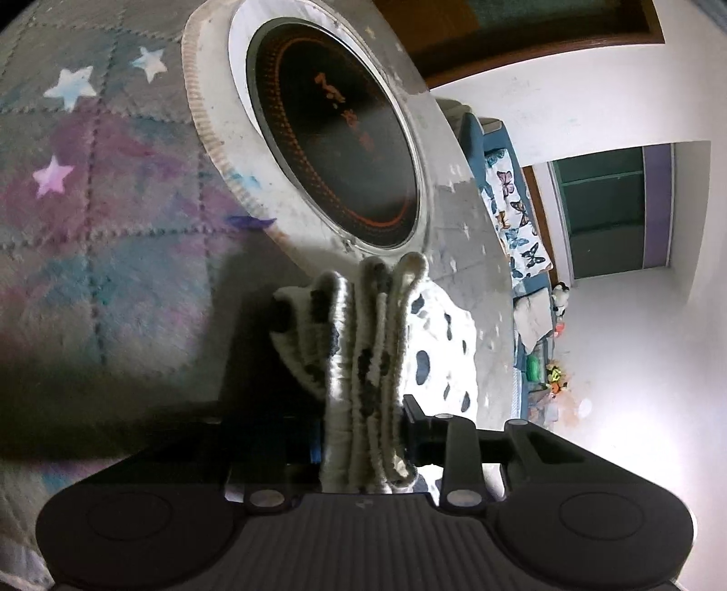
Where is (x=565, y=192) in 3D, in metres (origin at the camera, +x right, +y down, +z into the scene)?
(1.925, -1.229, 2.695)

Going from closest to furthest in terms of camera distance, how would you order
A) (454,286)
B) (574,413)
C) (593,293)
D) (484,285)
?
(454,286), (484,285), (574,413), (593,293)

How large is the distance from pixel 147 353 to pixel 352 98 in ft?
0.882

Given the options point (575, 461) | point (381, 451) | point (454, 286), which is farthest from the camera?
point (454, 286)

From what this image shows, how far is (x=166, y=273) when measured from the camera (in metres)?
0.112

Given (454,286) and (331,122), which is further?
(454,286)

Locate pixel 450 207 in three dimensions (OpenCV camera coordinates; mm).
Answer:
(113, -151, 430)

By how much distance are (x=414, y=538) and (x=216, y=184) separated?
150mm

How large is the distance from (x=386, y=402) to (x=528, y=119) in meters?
2.368

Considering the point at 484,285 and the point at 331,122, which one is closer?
the point at 331,122

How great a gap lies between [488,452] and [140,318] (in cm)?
12.2

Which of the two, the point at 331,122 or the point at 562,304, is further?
the point at 562,304

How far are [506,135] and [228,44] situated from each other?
2.233m

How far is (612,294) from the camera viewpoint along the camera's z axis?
3.045 m

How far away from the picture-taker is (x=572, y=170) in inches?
97.91

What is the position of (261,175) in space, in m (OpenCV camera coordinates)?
(-0.054, -0.075, 0.159)

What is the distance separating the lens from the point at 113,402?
88mm

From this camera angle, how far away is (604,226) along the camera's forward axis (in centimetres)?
279.3

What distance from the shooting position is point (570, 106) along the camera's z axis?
155.1 centimetres

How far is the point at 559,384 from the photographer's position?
114.75 inches

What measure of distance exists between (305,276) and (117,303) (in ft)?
0.336

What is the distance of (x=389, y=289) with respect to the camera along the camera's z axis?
139mm

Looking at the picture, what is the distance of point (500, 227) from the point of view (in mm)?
2173
